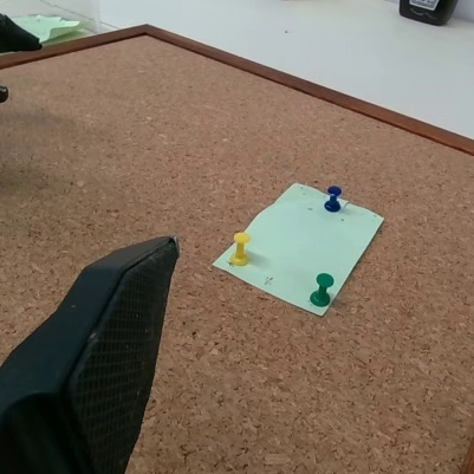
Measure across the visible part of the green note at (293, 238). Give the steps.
Physical size ~ 5.2 cm
Edge pixels: (254, 219), (352, 268)
Size in the image = sqrt((352 - 254)**2 + (268 - 219)**2) = 110 px
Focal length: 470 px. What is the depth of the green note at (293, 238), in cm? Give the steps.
Depth = focal length * physical size / size in the image = 470 * 5.2 / 110 = 22.2 cm
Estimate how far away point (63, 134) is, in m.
0.266
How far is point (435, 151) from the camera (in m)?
0.296
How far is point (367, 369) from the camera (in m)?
0.159
